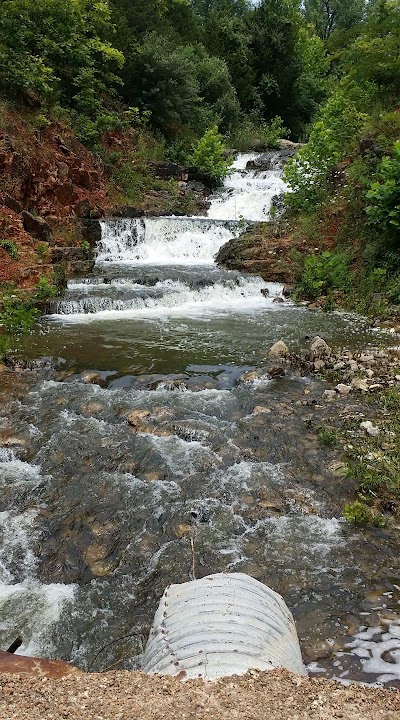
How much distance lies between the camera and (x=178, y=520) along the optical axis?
12.8ft

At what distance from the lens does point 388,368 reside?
22.2ft

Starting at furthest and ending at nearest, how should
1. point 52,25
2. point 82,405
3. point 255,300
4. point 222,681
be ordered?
point 52,25 > point 255,300 > point 82,405 > point 222,681

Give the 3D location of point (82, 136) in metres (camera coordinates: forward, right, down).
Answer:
(16.11, -3.66, -6.96)

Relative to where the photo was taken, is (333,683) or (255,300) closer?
(333,683)

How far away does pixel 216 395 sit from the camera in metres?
6.18

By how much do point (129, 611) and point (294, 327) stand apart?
6.89m

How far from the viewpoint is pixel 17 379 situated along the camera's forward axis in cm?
660

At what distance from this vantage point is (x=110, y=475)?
4477mm

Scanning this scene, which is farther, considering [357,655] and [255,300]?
[255,300]

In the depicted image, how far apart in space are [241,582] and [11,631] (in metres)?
1.49

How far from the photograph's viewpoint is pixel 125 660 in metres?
2.72

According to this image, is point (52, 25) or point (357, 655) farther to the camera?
point (52, 25)

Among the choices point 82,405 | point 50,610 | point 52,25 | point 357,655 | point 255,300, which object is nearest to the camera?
point 357,655

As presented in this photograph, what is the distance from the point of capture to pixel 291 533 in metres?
3.73

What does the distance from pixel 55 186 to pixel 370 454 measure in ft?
37.9

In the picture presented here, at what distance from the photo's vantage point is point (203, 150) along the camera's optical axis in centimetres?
1948

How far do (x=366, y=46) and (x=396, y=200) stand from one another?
554 cm

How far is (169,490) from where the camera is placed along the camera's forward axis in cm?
426

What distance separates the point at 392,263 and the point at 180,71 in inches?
556

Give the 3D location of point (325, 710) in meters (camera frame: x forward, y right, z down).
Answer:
(1.68, 0.41, 1.14)

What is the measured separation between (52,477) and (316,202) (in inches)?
472

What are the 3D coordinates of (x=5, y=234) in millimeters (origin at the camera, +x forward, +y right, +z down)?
(10930, -4111, -2653)
